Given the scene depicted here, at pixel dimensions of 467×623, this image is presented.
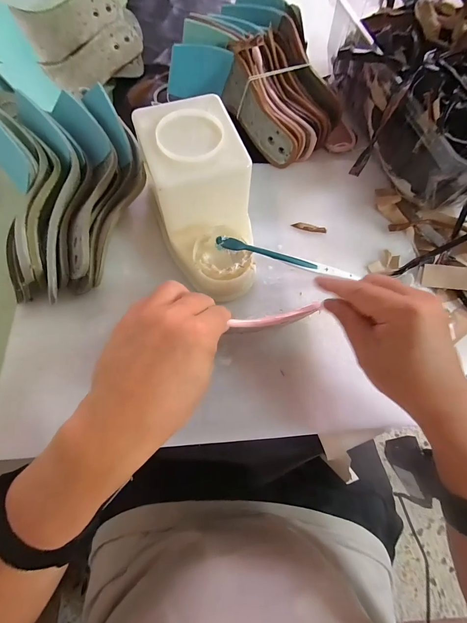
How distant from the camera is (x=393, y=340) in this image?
8.90 inches

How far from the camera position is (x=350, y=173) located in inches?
16.33

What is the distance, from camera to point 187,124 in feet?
0.96

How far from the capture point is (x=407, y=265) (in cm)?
37.0

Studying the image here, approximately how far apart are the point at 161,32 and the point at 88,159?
1.332ft

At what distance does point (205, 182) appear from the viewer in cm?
28.4

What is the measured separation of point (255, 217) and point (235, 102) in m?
0.20

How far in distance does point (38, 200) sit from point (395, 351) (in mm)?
387

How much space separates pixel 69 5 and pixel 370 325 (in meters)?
0.60

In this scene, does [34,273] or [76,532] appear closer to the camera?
[76,532]

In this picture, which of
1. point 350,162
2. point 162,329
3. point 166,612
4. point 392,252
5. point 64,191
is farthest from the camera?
point 350,162

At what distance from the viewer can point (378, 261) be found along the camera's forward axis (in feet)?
1.24

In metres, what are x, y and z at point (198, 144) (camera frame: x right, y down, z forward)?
(-0.035, -0.168, 0.293)

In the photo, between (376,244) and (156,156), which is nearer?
(156,156)

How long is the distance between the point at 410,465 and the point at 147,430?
26.0 centimetres

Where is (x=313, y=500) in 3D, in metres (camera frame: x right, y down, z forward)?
(0.108, 0.256, 0.394)

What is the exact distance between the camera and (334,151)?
1.462 ft

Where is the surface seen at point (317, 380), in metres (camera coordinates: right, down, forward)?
(0.091, 0.075, 0.317)

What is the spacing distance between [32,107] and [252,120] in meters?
0.27

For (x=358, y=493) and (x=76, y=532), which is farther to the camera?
(x=358, y=493)

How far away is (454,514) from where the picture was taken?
0.26 meters

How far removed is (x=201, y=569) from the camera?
298 mm

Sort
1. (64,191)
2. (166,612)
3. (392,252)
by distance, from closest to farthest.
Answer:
(166,612), (64,191), (392,252)
